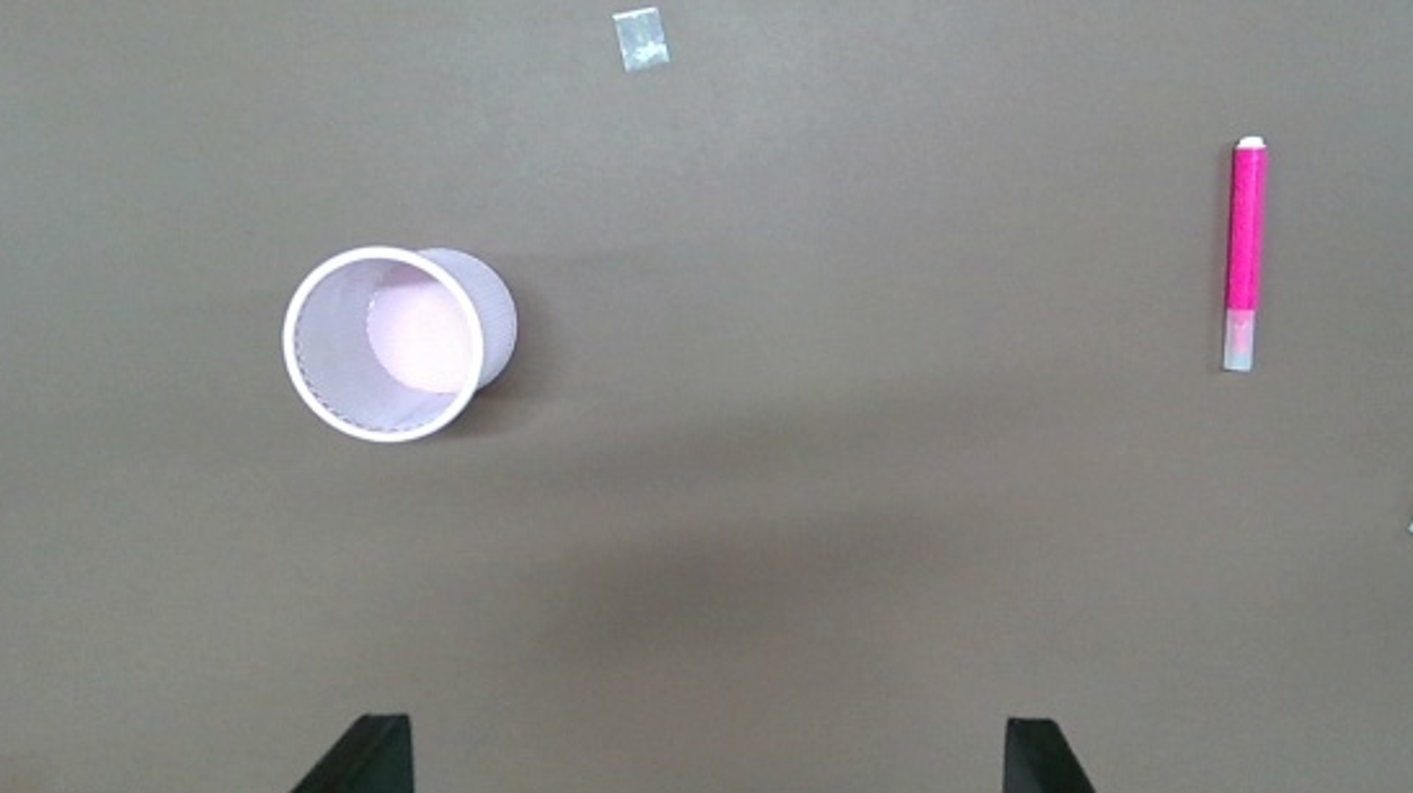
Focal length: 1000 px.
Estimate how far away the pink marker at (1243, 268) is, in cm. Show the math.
True span: about 13.0 cm
Endpoints: (1238, 371), (1250, 139)
Span in pixels = sqrt((1250 - 1238)^2 + (371 - 139)^2) = 232 px
Distance from the camera = focal length * true span / span in pixels = 1000 * 13.0 / 232 = 56.0 cm
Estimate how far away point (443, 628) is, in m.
0.57
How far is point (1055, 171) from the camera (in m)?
0.55
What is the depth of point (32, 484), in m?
0.55
